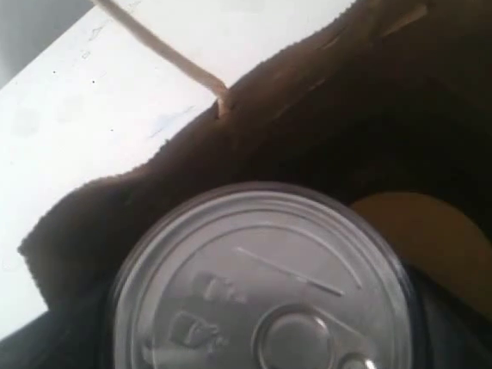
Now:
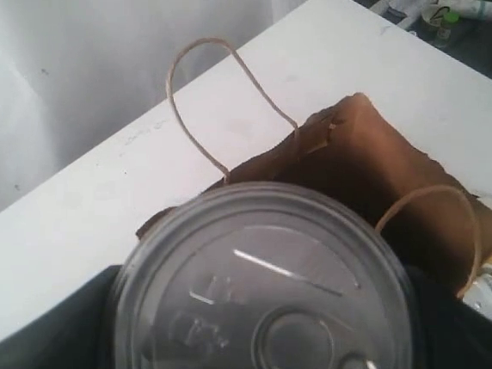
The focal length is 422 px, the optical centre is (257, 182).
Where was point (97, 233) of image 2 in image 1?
[66, 172]
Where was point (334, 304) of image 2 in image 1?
moved
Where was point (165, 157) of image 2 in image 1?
[146, 56]
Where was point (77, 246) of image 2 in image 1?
[42, 191]
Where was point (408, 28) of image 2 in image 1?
out of view
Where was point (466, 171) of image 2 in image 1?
out of view
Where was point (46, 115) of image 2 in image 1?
out of view
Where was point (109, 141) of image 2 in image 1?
[66, 38]
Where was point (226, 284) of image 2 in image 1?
moved
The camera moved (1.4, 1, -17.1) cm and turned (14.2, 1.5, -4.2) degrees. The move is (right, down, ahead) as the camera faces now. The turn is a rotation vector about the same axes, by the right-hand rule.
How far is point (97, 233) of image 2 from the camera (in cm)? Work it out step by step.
In image 1: (66, 172)
Lens distortion: small
With the camera's turn undone = (66, 172) rotated by (-14.2, -1.5, 4.2) degrees = (46, 264)
Parallax in x = 46 - 97 = -51 px
Pixels from centre = 46 - 257 = -211 px
Depth = (focal length * move right - pixels from centre * move ahead) / parallax = (422 * 1.4 - (-211) * (-17.1)) / (-51) = (590.8 - 3608.1) / (-51) = -3017.3 / (-51) = 59.2 cm
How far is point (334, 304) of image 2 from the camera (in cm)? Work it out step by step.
In image 1: it moved, so can't triangulate
Depth by eye ~ 8.3 cm
